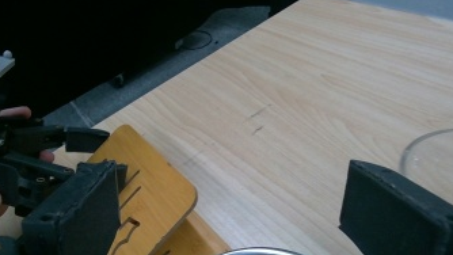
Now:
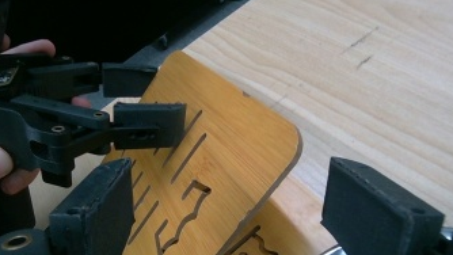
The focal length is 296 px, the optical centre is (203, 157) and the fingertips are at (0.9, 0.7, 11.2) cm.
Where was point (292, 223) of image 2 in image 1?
[192, 248]
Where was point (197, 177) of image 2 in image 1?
[131, 214]
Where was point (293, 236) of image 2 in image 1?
out of view
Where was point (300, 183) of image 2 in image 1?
[202, 219]
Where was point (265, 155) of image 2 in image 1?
[175, 203]
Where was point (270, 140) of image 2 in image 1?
[179, 194]
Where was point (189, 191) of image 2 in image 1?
[124, 224]
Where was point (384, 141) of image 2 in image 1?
[262, 190]
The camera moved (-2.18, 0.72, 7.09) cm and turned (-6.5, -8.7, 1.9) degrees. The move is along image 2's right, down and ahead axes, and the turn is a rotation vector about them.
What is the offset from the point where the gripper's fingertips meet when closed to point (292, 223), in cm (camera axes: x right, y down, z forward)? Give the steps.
Same point in image 1: (192, 248)
Lens distortion: small
Corrected for the turn = (192, 248) rotated by (6.5, 8.7, -1.9) degrees = (239, 212)
Parallax in x = 239 - 292 = -53 px
Pixels from centre = 239 - 203 = 36 px
Depth = (focal length * move right - pixels from centre * move ahead) / parallax = (296 * (-2.18) - 36 * 7.09) / (-53) = (-645.28 - 255.24) / (-53) = -900.52 / (-53) = 17.0 cm
Right of the camera = (x - centre x) * depth / focal length = (292 - 203) * 17.0 / 296 = 5.1 cm
Down from the camera = (y - centre y) * depth / focal length = (223 - 157) * 17.0 / 296 = 3.8 cm
Offset = (right, down, depth) - fingertips = (5.1, 3.8, 17.0) - (0.9, 0.7, 11.2) = (4.2, 3.1, 5.8) cm
Is that point where the fingertips would close? no
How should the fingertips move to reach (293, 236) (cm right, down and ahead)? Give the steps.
Same point in image 1: out of view, so can't triangulate
Estimated depth ~ 16.6 cm
Right of the camera = (x - centre x) * depth / focal length = (293 - 203) * 16.6 / 296 = 5.0 cm
Down from the camera = (y - centre y) * depth / focal length = (236 - 157) * 16.6 / 296 = 4.4 cm
Offset = (right, down, depth) - fingertips = (5.0, 4.4, 16.6) - (0.9, 0.7, 11.2) = (4.1, 3.7, 5.4) cm
Is that point where the fingertips would close? no
